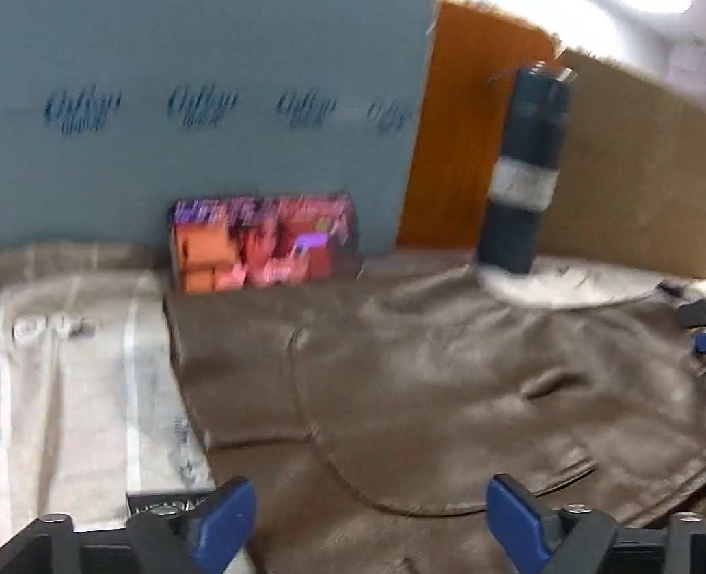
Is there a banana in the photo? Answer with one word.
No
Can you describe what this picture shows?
A gripper with blue-padded fingers is over a brown leather-like item on a pale cloth, with a colorful pack, a dark cylinder and upright boards behind it.
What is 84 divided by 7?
84 divided by 7 is 12.
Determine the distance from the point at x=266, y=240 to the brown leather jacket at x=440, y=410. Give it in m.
approx. 0.207 metres
